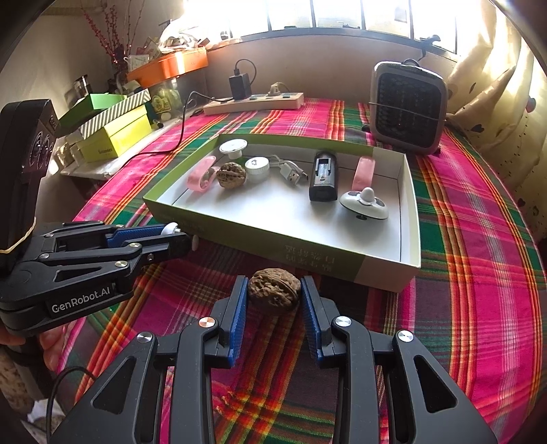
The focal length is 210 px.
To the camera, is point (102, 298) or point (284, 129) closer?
point (102, 298)

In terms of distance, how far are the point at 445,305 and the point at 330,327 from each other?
11.6 cm

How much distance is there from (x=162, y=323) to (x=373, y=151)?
25.7cm

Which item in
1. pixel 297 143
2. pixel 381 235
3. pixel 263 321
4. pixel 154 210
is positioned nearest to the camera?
pixel 263 321

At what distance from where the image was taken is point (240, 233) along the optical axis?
148 millimetres

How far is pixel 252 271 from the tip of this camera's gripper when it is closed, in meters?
0.034

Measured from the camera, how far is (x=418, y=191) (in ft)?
0.647

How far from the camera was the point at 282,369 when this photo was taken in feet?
0.355

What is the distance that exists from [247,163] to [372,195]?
13.7 cm

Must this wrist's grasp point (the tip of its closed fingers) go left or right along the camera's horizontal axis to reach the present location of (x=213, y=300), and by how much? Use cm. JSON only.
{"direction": "left", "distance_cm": 4.4}

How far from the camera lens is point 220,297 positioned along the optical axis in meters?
0.146

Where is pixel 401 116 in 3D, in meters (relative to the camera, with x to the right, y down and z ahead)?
(0.182, -0.159, 0.224)

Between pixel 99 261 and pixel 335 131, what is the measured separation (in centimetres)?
35.1

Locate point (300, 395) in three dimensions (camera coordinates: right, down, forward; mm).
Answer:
(17, 98, 95)

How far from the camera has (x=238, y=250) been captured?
0.172m

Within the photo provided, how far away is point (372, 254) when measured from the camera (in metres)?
0.152

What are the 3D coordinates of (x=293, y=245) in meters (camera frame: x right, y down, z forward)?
(0.014, 0.010, 0.131)

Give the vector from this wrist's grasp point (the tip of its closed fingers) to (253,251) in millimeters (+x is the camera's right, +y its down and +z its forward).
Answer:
(-15, -20, 30)

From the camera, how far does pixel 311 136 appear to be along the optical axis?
305mm

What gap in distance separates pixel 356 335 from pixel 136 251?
11.7 cm

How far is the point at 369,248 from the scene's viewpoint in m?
0.156

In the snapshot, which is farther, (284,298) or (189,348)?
(284,298)

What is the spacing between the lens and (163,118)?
54.7 cm

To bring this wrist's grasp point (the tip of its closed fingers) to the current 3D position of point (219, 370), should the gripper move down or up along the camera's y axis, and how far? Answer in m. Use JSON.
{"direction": "down", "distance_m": 0.054}

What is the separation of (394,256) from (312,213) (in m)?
0.082

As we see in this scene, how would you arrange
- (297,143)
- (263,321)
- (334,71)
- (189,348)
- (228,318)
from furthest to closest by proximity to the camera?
(334,71), (297,143), (263,321), (228,318), (189,348)

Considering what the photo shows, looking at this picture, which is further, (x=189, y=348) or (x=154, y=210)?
(x=154, y=210)
